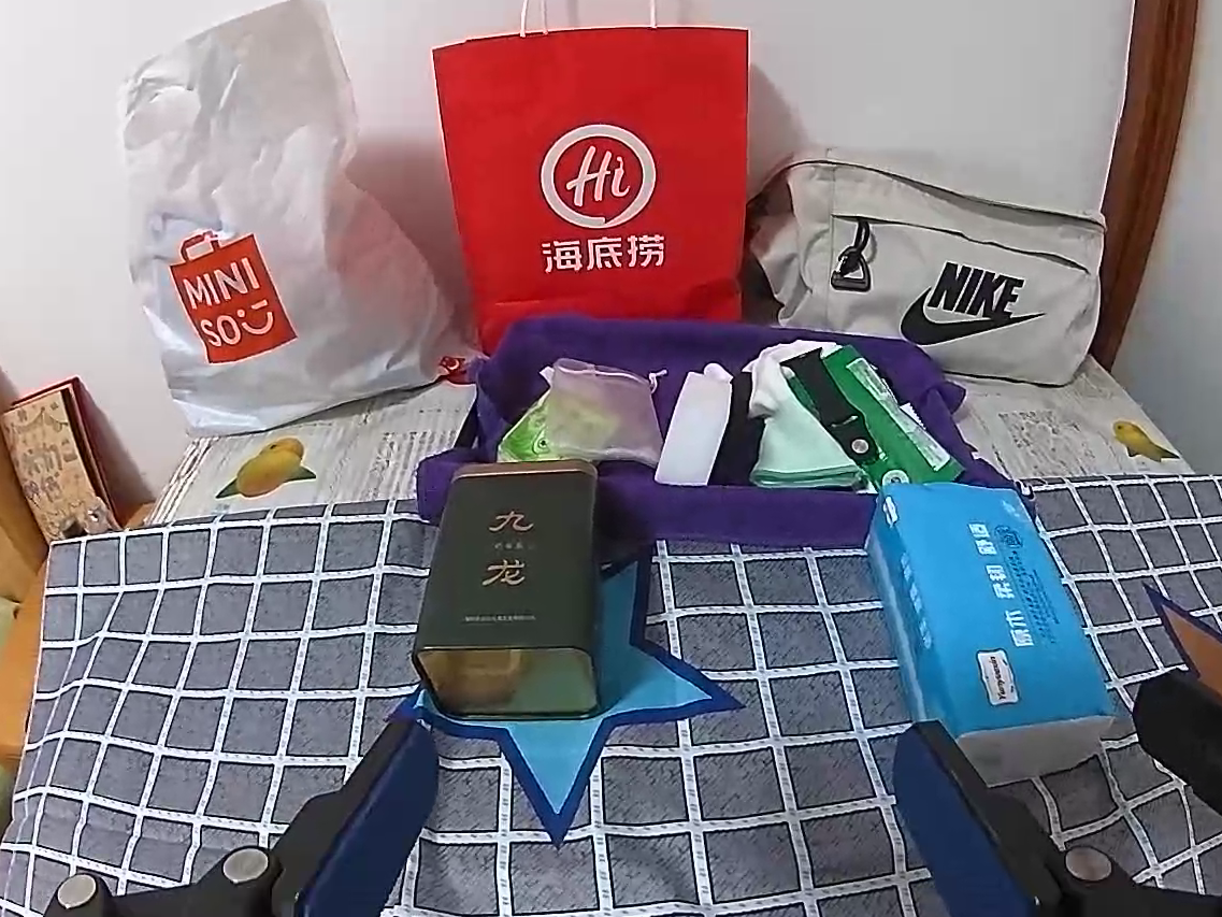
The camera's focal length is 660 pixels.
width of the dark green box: 7.8 cm
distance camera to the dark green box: 28.7 cm
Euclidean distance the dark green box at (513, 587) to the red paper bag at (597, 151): 33.9 cm
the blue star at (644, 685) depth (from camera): 32.4 cm
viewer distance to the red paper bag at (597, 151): 42.1 cm
